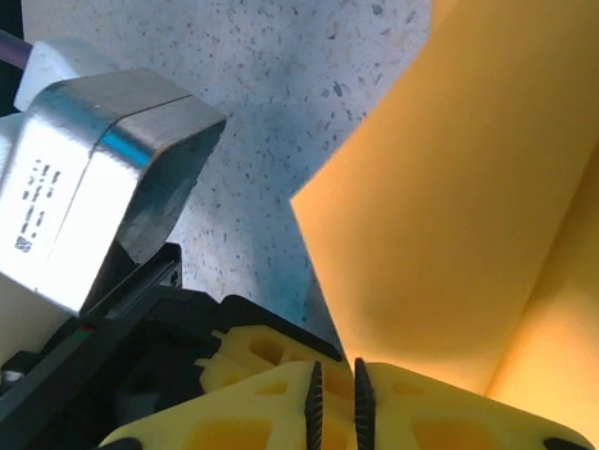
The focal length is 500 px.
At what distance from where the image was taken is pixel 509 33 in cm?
9.9

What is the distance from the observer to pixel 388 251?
0.386 feet

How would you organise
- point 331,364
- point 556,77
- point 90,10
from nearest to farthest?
1. point 556,77
2. point 331,364
3. point 90,10

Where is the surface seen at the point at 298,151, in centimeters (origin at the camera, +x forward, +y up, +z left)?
(17.3, 2.5, 0.0)

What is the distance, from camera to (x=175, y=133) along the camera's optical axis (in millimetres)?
95

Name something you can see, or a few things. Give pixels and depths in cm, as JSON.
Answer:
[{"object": "orange paper", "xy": [561, 144], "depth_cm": 9.8}, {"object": "table", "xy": [240, 3], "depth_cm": 19.0}]

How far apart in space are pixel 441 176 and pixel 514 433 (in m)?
0.061

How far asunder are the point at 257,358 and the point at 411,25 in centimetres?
9.6

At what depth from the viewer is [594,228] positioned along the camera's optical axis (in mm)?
96

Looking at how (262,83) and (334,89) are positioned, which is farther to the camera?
(262,83)

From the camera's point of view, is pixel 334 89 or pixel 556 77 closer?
pixel 556 77

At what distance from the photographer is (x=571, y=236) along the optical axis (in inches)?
3.94

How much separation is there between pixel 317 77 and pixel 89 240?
94mm

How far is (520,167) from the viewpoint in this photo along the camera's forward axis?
10.3cm

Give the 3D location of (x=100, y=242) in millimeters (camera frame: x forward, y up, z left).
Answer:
(92, -3, 35)

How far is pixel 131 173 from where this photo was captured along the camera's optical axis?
3.42 inches

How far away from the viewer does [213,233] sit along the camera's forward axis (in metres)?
0.234
